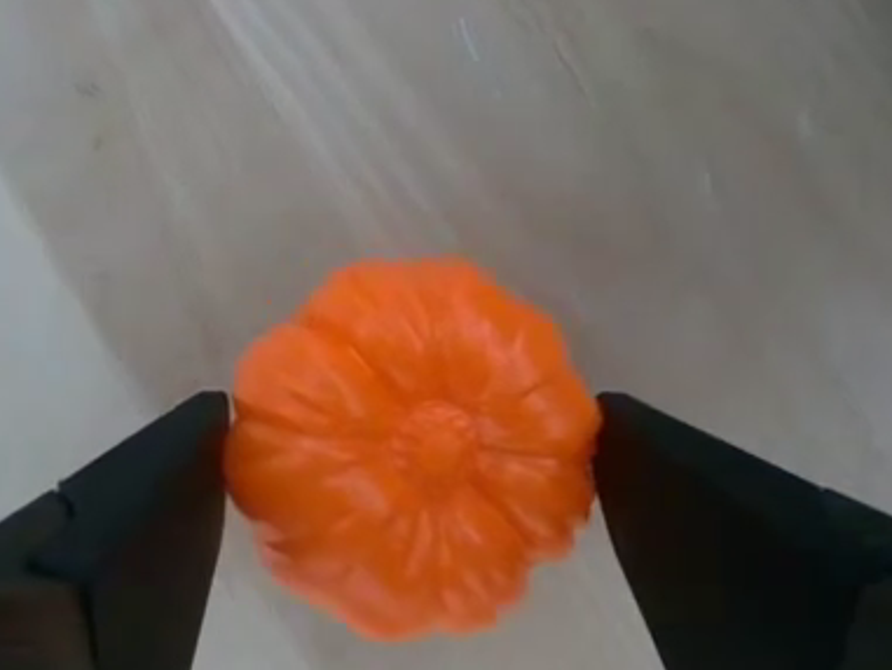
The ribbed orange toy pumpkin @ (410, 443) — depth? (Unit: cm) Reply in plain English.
The ribbed orange toy pumpkin @ (410, 443) has a depth from the camera of 9.5 cm.
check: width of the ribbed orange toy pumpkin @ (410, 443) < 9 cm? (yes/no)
Yes.
